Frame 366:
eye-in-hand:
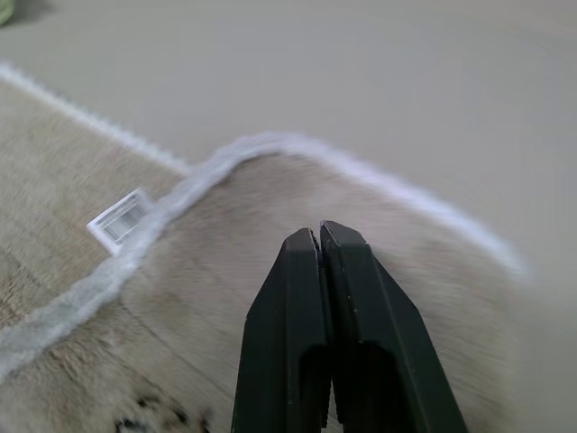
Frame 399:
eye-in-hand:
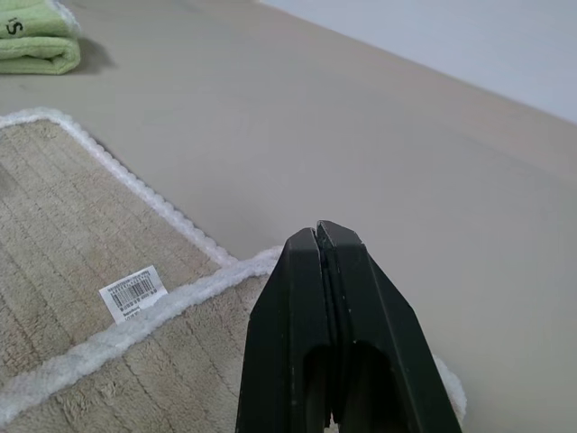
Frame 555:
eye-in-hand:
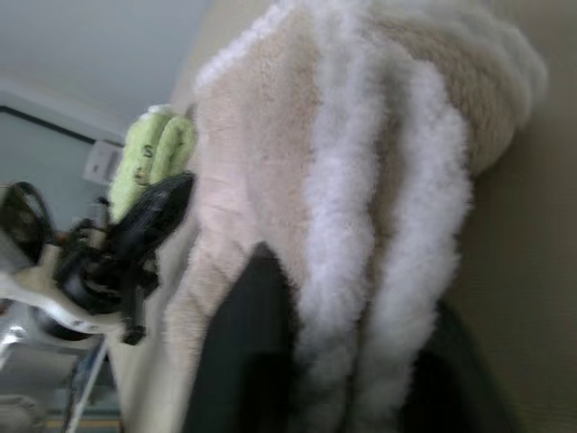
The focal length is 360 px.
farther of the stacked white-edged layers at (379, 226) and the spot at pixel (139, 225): spot at pixel (139, 225)
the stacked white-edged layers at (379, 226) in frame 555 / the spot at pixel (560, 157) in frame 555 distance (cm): 4.8
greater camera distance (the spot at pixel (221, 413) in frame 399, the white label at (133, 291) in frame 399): white label at (133, 291) in frame 399
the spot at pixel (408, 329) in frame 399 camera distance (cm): 6.2
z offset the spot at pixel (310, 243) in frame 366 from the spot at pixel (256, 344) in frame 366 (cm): 2.2
